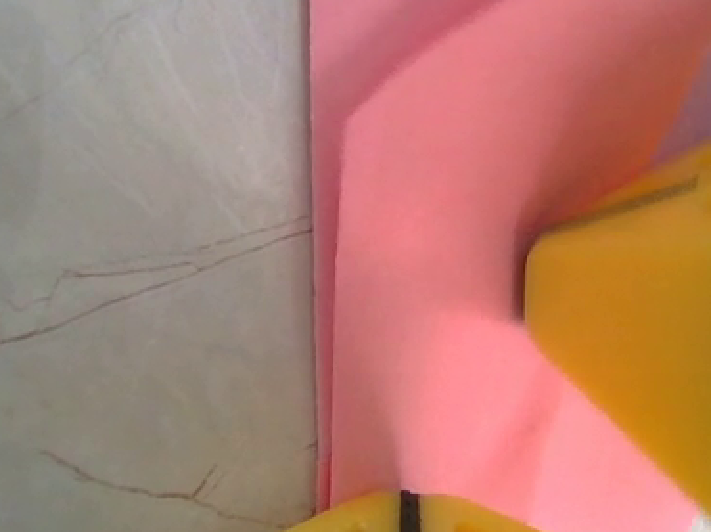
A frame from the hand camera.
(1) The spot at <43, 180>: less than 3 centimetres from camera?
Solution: No.
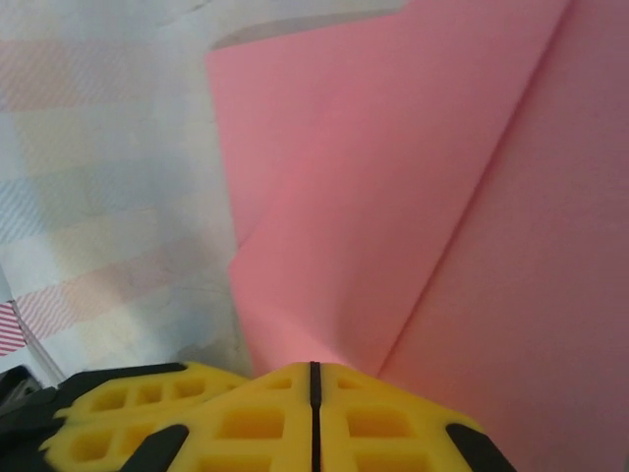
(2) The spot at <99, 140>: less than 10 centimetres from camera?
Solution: No.
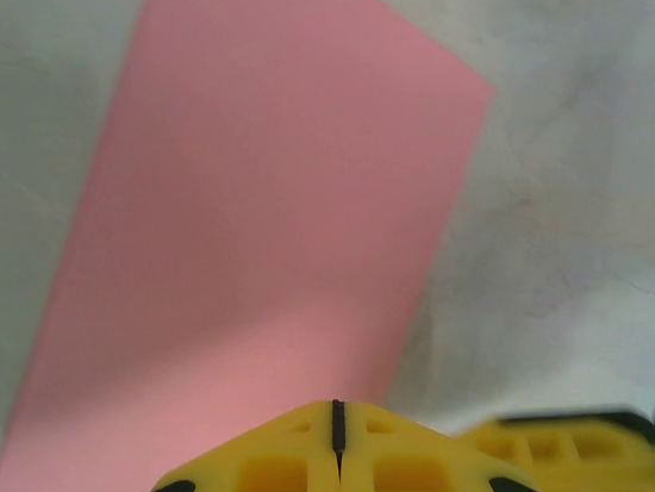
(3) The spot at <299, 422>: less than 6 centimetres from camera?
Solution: No.
